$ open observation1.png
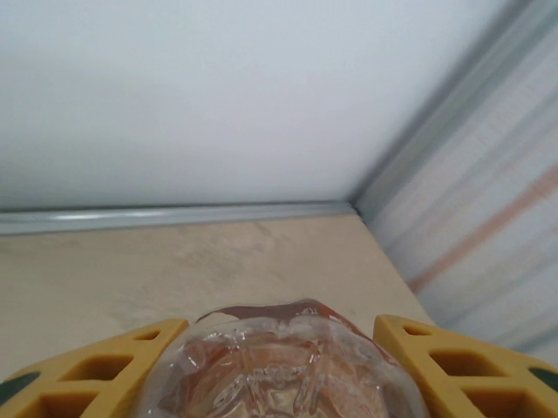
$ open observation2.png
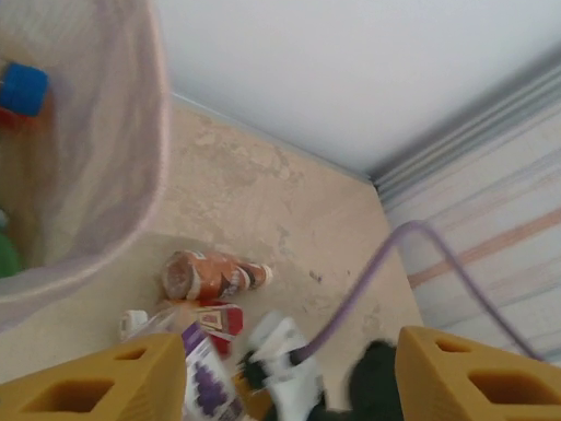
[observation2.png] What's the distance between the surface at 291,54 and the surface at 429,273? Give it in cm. approximately 58.2 centimetres
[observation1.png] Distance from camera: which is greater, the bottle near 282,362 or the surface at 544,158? the surface at 544,158
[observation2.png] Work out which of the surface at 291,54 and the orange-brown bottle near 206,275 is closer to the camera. the orange-brown bottle near 206,275
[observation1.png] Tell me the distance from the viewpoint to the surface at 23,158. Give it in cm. approximately 52.4 centimetres
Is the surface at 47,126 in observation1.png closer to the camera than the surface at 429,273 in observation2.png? yes
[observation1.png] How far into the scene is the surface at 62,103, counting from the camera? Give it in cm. approximately 48.4 centimetres
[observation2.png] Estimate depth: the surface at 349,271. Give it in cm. approximately 79.7 centimetres
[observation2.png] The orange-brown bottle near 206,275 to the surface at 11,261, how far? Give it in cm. approximately 29.4 centimetres
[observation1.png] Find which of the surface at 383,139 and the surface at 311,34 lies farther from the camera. the surface at 383,139
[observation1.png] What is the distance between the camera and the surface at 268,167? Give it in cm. approximately 78.1 centimetres
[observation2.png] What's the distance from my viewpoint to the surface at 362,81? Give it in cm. approximately 85.7 centimetres
